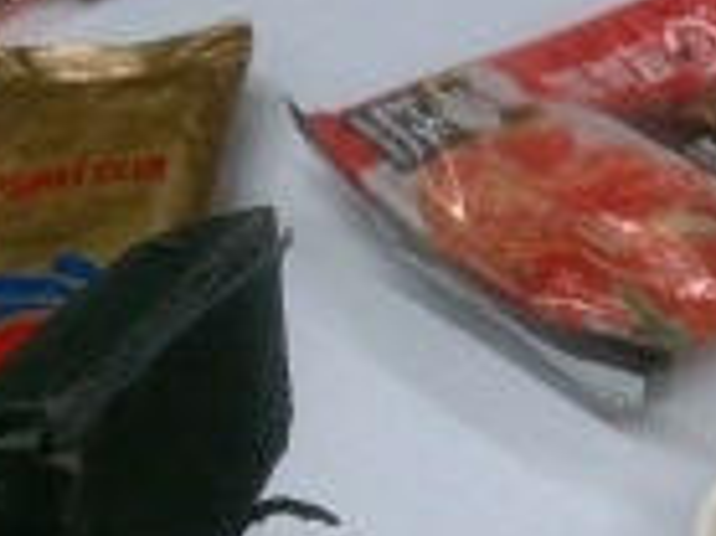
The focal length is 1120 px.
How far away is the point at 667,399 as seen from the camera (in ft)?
0.969

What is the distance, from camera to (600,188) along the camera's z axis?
33.4 cm

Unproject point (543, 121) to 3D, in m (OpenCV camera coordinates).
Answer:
(0.059, -0.047, 0.351)

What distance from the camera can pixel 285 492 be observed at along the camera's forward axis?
11.08 inches

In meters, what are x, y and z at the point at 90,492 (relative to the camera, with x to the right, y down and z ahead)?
(-0.015, 0.013, 0.068)

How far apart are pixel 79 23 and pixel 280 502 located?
25.7 cm

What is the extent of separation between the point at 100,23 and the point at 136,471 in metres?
0.416

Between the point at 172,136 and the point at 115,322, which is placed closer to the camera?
the point at 115,322

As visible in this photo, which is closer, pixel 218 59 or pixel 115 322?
pixel 115 322

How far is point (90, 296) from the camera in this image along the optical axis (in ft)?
0.272

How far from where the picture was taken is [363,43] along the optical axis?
1.481 feet

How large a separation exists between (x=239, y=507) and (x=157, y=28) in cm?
39.8

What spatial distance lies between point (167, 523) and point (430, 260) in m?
0.232

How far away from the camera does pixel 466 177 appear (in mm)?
329

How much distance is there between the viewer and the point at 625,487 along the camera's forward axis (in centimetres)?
27.4

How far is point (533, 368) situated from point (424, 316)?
37 mm

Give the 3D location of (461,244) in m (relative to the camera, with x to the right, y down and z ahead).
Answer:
(0.028, -0.006, 0.302)

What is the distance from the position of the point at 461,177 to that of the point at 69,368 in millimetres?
263

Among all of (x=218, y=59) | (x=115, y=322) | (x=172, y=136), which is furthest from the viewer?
(x=218, y=59)

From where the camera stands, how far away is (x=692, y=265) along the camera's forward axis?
0.293 metres

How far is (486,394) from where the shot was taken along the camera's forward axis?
301 mm

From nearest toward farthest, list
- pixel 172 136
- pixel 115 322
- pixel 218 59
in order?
pixel 115 322
pixel 172 136
pixel 218 59
